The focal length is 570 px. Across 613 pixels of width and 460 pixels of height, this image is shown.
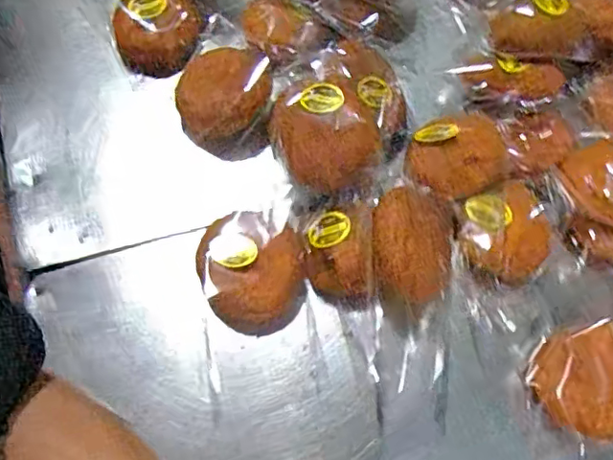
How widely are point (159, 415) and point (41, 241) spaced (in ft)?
0.68

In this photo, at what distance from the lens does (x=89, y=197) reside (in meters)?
0.57

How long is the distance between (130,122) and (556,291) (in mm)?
443

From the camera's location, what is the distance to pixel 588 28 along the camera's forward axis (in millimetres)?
560

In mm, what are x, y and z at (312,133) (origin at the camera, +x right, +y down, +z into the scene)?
(5, -86, 511)

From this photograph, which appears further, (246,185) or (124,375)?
(246,185)

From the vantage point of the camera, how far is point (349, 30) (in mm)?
615

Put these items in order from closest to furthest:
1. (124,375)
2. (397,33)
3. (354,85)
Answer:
(124,375) → (354,85) → (397,33)

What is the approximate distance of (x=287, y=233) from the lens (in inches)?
20.34

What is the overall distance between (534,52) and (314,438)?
40.8cm

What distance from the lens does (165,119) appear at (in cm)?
58.2

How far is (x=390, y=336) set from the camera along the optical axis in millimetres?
503

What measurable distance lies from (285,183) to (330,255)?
8.6 cm

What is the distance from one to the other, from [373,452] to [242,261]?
0.19 meters

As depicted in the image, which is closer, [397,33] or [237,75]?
[237,75]

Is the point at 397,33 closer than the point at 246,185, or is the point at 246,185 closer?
the point at 246,185

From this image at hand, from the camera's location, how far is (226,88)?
0.56 metres

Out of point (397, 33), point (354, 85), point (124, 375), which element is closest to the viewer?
point (124, 375)

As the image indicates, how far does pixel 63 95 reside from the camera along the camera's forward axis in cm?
63.2

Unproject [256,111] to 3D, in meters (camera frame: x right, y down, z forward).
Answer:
(-0.049, -0.115, 0.559)

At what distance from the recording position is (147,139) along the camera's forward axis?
1.915ft

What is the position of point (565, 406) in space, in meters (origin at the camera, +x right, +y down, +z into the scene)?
(0.208, 0.142, 0.461)

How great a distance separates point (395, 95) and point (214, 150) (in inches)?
7.44
